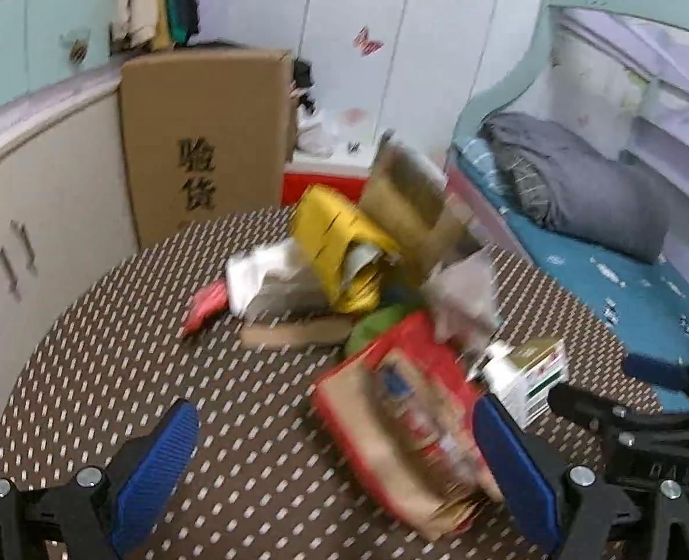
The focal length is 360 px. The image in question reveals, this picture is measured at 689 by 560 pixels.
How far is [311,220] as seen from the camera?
23.5 centimetres

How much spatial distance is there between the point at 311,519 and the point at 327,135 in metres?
1.385

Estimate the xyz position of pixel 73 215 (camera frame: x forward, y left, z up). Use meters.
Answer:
(0.635, 0.609, 0.156)

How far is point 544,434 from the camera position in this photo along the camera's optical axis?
0.705 feet

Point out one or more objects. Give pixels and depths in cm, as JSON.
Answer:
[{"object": "red snack bag", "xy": [406, 425], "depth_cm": 15.9}, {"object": "yellow bag", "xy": [331, 244], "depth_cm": 21.2}, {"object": "round brown dotted table", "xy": [272, 525], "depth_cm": 15.1}, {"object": "tall cardboard box", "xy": [208, 138], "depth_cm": 84.2}]

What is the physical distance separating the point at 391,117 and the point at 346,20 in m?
0.504

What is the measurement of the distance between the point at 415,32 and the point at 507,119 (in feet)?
1.869

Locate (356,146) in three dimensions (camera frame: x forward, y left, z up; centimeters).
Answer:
(152.8, -5.5, 59.7)

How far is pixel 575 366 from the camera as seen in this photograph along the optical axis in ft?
0.898

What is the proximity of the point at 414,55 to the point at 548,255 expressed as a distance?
40.18 inches

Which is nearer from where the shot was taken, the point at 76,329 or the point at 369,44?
the point at 76,329

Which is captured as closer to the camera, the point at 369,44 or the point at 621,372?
the point at 621,372

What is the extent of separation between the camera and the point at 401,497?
0.154m

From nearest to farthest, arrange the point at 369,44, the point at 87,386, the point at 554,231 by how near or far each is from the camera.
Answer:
1. the point at 87,386
2. the point at 554,231
3. the point at 369,44

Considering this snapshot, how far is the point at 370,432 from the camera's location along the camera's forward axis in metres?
0.168

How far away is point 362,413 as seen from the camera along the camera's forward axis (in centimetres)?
17.3

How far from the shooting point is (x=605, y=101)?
1423 millimetres

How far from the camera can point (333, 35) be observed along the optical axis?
1.270 meters
